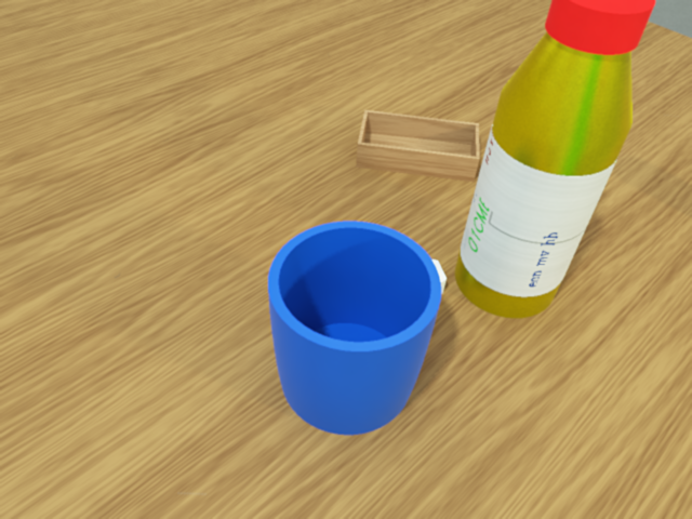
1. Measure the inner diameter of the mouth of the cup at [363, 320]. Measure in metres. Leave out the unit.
0.051
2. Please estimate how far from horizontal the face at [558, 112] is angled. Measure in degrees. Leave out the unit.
68
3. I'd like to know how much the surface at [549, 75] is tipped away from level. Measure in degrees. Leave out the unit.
69
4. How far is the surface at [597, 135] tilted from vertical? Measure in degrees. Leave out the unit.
21
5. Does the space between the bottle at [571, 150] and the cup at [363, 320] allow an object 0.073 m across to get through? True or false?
false
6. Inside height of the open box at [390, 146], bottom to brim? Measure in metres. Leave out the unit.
0.014
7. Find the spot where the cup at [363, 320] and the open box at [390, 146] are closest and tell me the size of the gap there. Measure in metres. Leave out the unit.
0.107
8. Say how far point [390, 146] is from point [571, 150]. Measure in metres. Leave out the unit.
0.135
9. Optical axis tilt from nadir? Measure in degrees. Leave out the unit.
44
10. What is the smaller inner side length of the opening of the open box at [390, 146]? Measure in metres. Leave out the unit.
0.030
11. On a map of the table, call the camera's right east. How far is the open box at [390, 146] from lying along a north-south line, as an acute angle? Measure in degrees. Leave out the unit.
85
